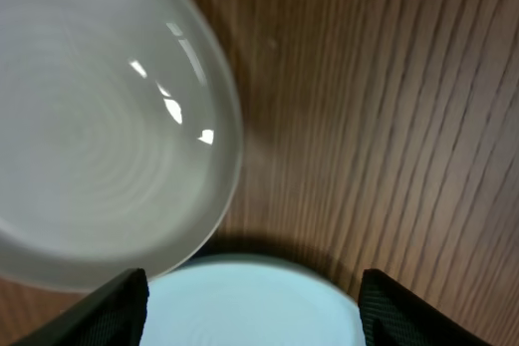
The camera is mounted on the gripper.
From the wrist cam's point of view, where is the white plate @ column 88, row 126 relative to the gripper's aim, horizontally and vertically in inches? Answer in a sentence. Shift it 3.2 in to the left and 0.9 in up.
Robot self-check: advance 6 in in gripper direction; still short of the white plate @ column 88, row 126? no
